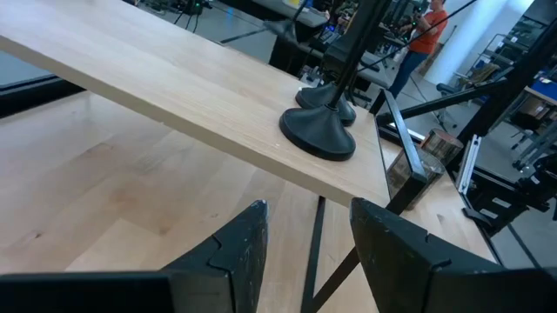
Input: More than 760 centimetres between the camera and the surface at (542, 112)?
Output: No.
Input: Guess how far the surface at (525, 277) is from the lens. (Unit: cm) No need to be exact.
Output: Somewhere near 4 centimetres.
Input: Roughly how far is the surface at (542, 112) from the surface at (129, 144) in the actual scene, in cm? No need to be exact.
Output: They're about 639 centimetres apart.
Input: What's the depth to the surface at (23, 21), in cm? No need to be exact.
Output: 21 centimetres from the camera.
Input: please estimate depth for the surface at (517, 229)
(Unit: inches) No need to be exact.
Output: It's roughly 105 inches from the lens.
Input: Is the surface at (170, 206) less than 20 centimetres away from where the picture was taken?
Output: No.
